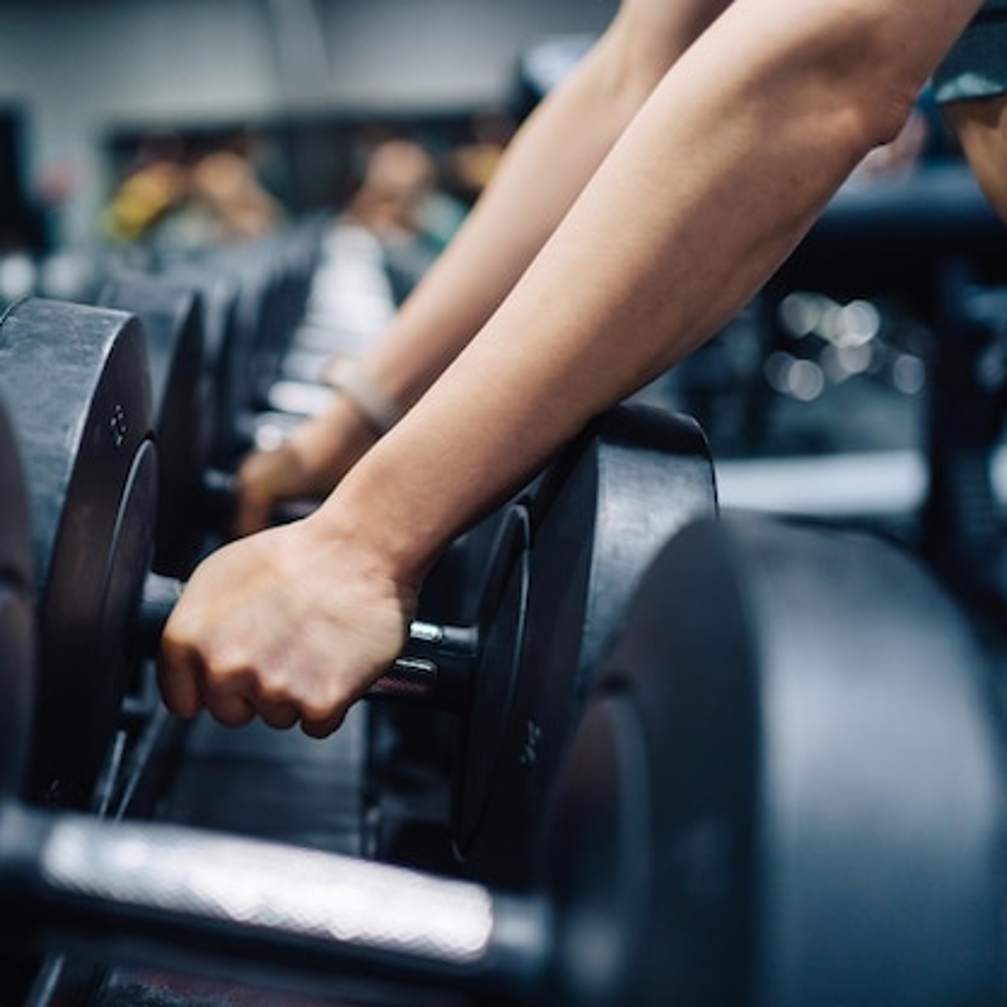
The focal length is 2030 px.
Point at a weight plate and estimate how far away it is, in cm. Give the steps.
Position in the image: (80, 517)
Opposite edges: (76, 305), (85, 802)
Size in the image = √((85 - 76)² + (802 - 305)²) = 497 px
Actual size ≈ 23.6 cm
Depth = focal length · actual size / size in the image = 2030 · 23.6 / 497 = 96.4 cm
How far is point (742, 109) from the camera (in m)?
0.921
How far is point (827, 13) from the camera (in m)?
0.910
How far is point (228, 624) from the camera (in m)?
1.004
